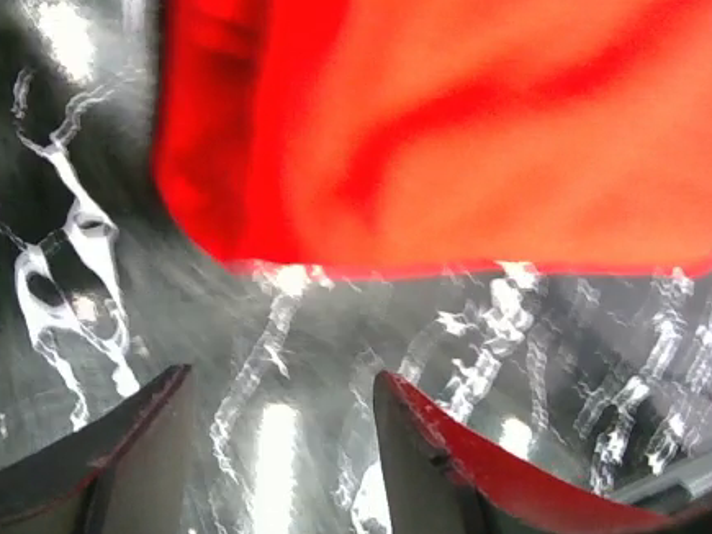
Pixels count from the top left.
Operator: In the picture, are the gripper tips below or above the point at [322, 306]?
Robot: The gripper tips appear below the point at [322, 306] in the picture.
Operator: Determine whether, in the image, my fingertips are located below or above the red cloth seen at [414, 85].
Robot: In the image, the fingertips are below the red cloth seen at [414, 85].
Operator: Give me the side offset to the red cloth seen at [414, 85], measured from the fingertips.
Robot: Maybe 0.030 m right.
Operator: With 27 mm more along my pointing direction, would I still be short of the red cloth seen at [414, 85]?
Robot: yes
